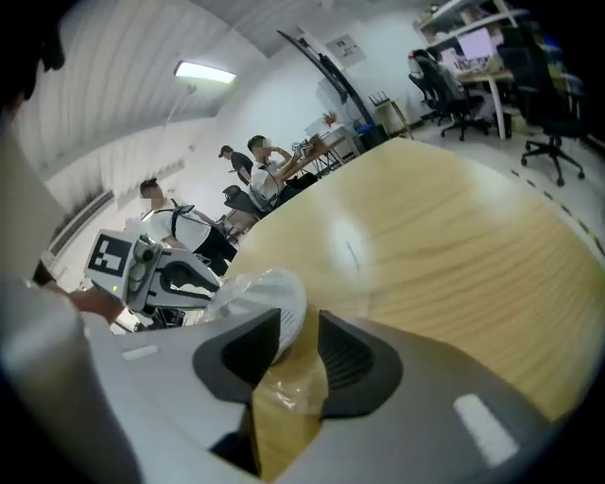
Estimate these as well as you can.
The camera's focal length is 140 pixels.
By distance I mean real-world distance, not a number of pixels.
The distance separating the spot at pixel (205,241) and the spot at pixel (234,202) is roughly 2.2 feet.
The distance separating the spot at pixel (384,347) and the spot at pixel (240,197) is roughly 6.6 feet.
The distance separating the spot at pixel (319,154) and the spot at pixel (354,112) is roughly 5.7 feet.
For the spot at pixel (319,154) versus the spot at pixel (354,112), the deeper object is the spot at pixel (354,112).
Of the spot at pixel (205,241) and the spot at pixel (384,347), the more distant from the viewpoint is the spot at pixel (205,241).
